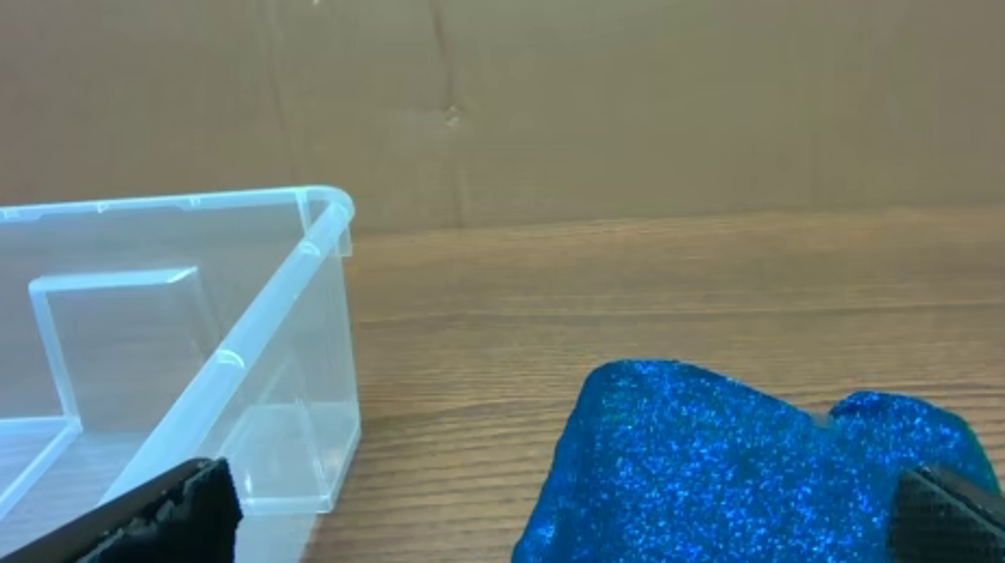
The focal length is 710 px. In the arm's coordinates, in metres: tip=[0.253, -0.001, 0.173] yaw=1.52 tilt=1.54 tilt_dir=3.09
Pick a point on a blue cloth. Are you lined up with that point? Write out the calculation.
Blue cloth: pixel (705, 529)
Spot straight below the gripper: below the image
Offset right in the image ≈ 0.045 m
Offset up in the image ≈ 0.124 m
Image right, in the arm's axes = (cos(yaw), sin(yaw)) = (cos(1.52), sin(1.52)) = (0.051, 0.999)
Image up, in the arm's axes = (-sin(yaw), cos(yaw)) = (-0.999, 0.051)
Move = offset right · image right + offset up · image up = 0.045 · (0.051, 0.999) + 0.124 · (-0.999, 0.051) = (-0.122, 0.051) m
New position = tip + move = (0.253, -0.001) + (-0.122, 0.051) = (0.131, 0.050) m
Length of the move = √((-0.122)² + 0.051²) = 0.132 m
Lined up (within 0.02 m)? 0.132 ≥ 0.02, so no
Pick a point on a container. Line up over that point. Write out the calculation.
Container: pixel (112, 338)
Spot straight below the gripper: below the image
Offset right in the image ≈ -0.257 m
Offset up in the image ≈ 0.251 m
Image right, in the arm's axes = (cos(yaw), sin(yaw)) = (cos(1.52), sin(1.52)) = (0.051, 0.999)
Image up, in the arm's axes = (-sin(yaw), cos(yaw)) = (-0.999, 0.051)
Move = offset right · image right + offset up · image up = -0.257 · (0.051, 0.999) + 0.251 · (-0.999, 0.051) = (-0.264, -0.244) m
New position = tip + move = (0.253, -0.001) + (-0.264, -0.244) = (-0.011, -0.245) m
Length of the move = √((-0.264)² + (-0.244)²) = 0.359 m
Lined up before moving (within 0.02 m)? 0.359 ≥ 0.02, so no
